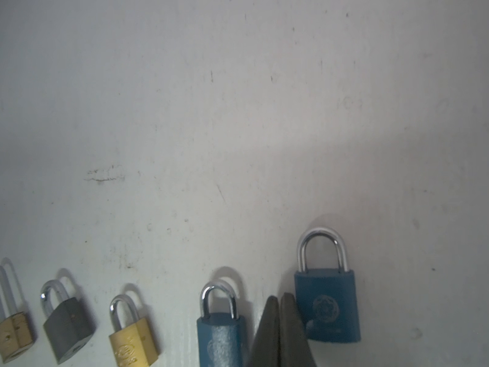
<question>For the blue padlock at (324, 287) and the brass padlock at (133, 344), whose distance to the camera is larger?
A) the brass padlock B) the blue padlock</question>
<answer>A) the brass padlock</answer>
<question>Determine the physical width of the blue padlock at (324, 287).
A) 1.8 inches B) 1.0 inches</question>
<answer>B) 1.0 inches</answer>
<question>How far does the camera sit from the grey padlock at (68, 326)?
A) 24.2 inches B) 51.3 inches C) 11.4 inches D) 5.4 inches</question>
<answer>D) 5.4 inches</answer>
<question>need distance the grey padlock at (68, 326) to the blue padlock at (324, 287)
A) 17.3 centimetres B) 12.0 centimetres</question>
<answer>A) 17.3 centimetres</answer>
